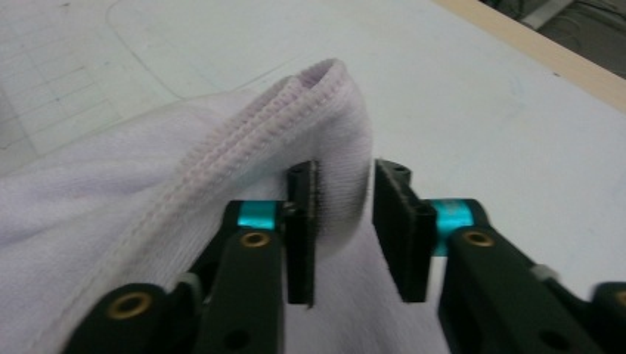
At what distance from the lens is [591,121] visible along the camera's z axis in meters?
0.21

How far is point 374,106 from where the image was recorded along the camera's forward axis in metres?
0.21

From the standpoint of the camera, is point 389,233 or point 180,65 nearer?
point 389,233

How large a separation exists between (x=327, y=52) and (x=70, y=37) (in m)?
0.19

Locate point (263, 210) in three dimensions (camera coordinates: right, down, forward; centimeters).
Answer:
(-1.2, 0.9, 8.2)

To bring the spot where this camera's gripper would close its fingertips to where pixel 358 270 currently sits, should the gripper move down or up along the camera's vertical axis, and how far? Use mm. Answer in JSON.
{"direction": "down", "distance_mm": 39}

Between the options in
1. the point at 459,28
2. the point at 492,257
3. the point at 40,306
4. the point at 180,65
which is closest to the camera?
the point at 492,257

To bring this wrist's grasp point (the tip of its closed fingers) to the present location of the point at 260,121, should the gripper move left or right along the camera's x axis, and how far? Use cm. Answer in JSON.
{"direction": "left", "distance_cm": 2.7}

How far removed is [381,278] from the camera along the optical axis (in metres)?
0.15

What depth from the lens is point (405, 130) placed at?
0.663 ft

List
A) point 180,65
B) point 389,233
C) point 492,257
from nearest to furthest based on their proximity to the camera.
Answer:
1. point 492,257
2. point 389,233
3. point 180,65

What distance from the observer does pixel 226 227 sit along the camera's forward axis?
77 mm

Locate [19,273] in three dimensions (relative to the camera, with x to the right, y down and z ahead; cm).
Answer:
(-10.7, 3.6, 11.7)

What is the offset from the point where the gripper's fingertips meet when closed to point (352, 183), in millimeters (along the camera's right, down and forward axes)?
(6, -4, 6)

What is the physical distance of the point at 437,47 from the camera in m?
0.25

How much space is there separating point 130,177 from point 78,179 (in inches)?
0.85

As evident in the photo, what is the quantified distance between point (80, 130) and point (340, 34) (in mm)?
190

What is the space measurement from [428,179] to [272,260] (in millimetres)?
143

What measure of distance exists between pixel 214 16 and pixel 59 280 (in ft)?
0.71

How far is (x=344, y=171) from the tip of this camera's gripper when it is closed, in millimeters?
10

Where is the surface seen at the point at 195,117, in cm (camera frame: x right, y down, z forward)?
(-6.7, -3.4, 18.3)

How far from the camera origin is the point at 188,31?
0.796 ft

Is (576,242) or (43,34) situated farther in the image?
(43,34)

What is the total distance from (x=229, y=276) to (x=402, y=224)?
0.04m

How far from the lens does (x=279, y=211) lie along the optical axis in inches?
3.20

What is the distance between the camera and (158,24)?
0.25 meters

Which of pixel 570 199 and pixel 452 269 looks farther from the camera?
pixel 570 199
